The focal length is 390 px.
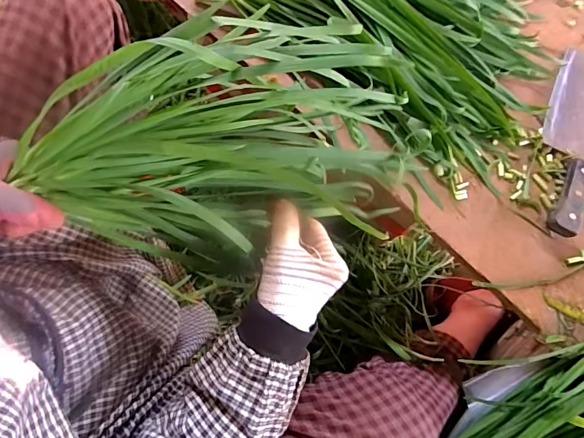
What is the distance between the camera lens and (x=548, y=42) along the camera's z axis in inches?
21.77

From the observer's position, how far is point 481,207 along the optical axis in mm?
461

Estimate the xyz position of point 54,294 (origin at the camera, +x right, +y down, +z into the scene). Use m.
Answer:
(-0.208, 0.066, 0.338)

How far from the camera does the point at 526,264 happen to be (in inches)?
17.45

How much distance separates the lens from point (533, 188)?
0.473 m

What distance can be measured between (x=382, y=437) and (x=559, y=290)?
25.0cm

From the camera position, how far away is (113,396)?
35.1 centimetres

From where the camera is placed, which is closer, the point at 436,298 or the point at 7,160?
the point at 7,160

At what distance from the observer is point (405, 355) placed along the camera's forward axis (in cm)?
52.2

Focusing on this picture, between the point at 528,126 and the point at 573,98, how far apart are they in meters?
0.087

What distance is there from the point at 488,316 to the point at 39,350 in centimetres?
67.4

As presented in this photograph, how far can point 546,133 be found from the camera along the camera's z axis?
49.0 centimetres

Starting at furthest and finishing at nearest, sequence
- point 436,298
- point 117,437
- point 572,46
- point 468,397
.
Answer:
1. point 436,298
2. point 572,46
3. point 468,397
4. point 117,437

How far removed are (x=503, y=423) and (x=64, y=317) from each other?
461 millimetres

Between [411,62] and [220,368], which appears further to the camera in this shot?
[411,62]

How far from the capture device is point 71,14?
38.5 centimetres

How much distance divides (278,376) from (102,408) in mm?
166

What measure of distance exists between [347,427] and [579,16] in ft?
2.072

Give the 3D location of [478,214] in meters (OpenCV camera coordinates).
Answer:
(0.214, -0.004, 0.458)

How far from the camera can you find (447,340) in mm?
595

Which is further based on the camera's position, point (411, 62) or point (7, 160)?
point (411, 62)

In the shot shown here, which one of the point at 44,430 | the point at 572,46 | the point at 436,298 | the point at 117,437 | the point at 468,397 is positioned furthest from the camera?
the point at 436,298

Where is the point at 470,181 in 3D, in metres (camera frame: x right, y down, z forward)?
(0.209, -0.044, 0.466)
